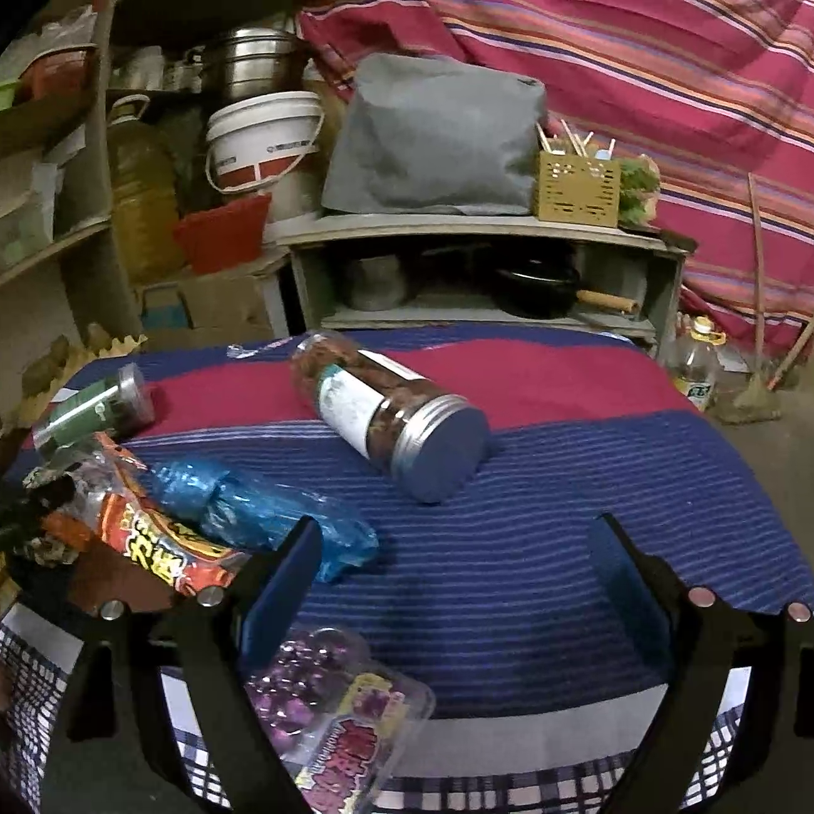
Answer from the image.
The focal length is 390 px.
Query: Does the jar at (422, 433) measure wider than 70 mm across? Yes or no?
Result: No
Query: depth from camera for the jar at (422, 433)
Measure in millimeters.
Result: Approximately 180 mm.
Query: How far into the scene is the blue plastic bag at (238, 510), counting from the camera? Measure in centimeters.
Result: The depth is 15.9 cm.
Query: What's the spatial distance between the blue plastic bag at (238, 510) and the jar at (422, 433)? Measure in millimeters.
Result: The distance is about 98 mm.
